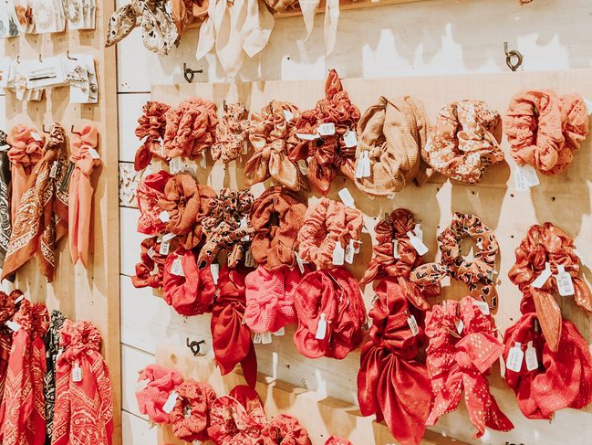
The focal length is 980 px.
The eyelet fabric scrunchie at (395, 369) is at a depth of 1.29 m.
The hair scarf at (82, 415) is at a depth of 1.73 m.
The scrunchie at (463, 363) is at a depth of 1.23 m.
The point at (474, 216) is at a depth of 1.26 m.
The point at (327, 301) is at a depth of 1.34 m.
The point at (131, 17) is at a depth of 1.62 m.
